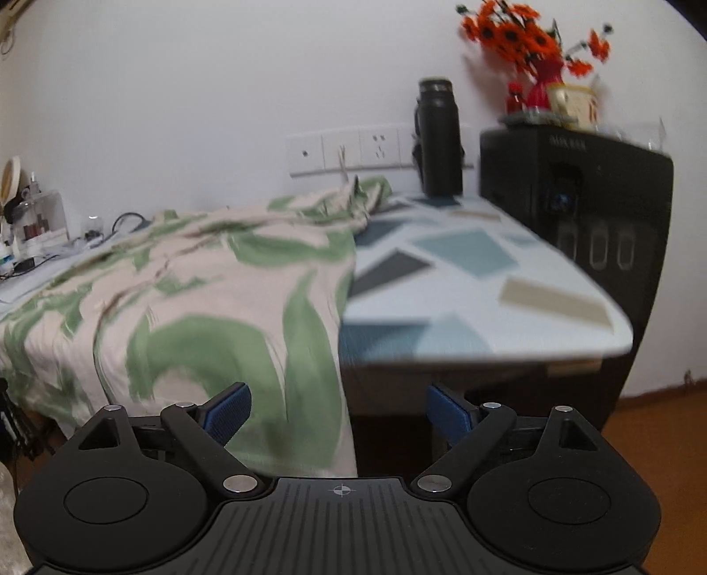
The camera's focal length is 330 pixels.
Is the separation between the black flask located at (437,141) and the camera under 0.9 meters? Yes.
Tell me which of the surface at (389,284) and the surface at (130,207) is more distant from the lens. The surface at (130,207), by depth.
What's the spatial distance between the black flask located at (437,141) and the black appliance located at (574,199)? It's about 0.306 meters.
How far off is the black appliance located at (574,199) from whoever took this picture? Approximately 0.383 meters.
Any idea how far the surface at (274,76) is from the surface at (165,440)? Straight line: 0.837 meters.
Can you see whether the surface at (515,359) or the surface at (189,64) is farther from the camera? The surface at (189,64), it's more distant.
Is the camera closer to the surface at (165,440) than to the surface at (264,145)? Yes.
